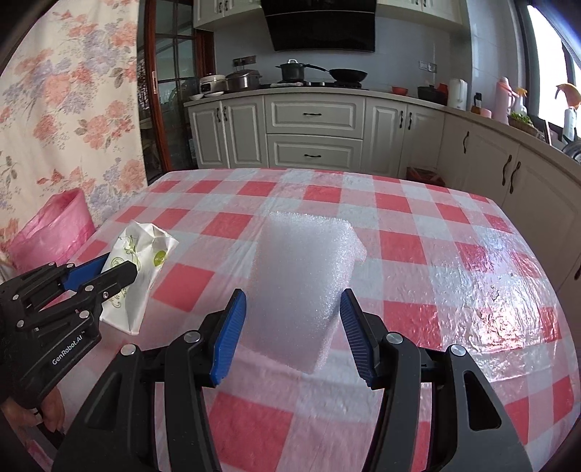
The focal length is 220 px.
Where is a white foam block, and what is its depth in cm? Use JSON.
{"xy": [305, 257], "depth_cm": 11.6}
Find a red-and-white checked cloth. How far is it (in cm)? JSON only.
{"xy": [449, 271], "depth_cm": 21.1}
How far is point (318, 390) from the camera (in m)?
0.133
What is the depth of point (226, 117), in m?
1.601
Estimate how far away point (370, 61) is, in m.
1.395
